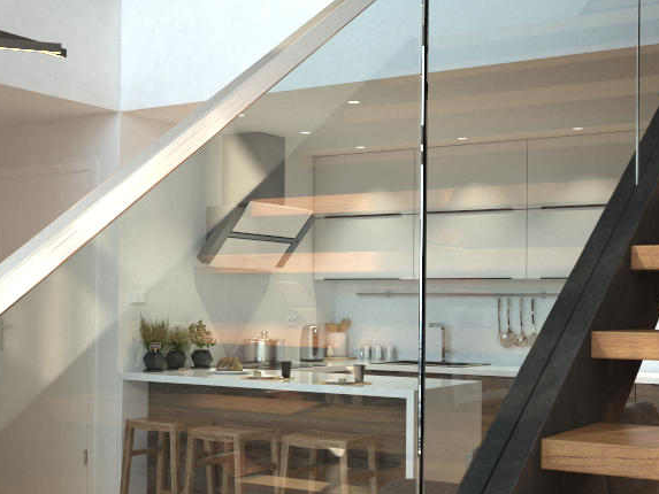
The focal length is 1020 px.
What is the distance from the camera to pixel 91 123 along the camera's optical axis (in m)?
6.23

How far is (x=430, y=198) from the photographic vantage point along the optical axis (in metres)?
1.45

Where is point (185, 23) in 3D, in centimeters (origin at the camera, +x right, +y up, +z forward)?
(-82, 127, 586)

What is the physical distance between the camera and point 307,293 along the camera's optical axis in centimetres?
118

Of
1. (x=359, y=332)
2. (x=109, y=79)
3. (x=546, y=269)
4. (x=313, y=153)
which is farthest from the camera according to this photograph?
(x=109, y=79)

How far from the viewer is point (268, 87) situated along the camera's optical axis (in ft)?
3.65

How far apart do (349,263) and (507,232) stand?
0.50m

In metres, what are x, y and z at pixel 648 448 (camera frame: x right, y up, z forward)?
(0.50, -0.32, 1.58)

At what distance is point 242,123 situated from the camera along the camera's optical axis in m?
1.08

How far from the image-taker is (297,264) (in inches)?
45.8

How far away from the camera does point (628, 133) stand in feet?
7.43

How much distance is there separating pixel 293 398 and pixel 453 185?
0.50 m

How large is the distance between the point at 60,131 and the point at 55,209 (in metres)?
0.49

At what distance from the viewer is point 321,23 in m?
1.21

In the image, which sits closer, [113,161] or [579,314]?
[579,314]

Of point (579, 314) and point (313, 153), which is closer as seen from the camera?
point (313, 153)

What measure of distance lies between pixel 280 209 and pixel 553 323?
2.87 feet

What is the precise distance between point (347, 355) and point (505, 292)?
1.64 ft

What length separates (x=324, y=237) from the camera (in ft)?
3.99

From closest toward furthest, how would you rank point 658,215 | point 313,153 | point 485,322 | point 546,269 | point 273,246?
1. point 273,246
2. point 313,153
3. point 485,322
4. point 546,269
5. point 658,215

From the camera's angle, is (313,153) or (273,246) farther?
(313,153)

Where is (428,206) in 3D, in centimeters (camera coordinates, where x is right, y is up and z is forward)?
(14, 6, 144)

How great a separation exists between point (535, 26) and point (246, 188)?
90cm
